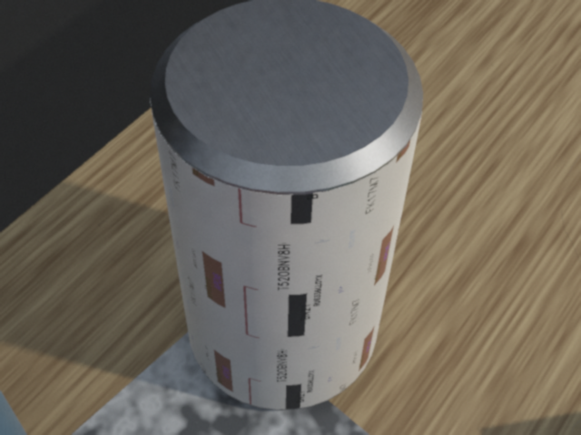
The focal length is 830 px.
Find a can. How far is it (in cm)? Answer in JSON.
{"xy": [284, 191], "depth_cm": 18.1}
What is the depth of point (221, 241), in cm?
20.2
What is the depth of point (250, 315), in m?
0.226
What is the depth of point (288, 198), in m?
0.183
